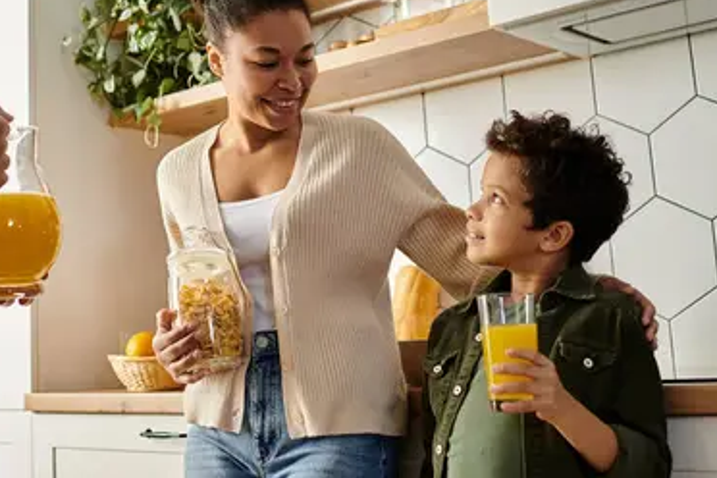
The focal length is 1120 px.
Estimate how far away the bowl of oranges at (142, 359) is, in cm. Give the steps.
Opposite edges: (137, 331), (166, 390)
Real size ≈ 12.8 cm
Size in pixels = √((166 − 137)² + (390 − 331)²) = 66 px
Depth = focal length × real size ÷ size in pixels = 1120 × 12.8 ÷ 66 = 217.2 cm
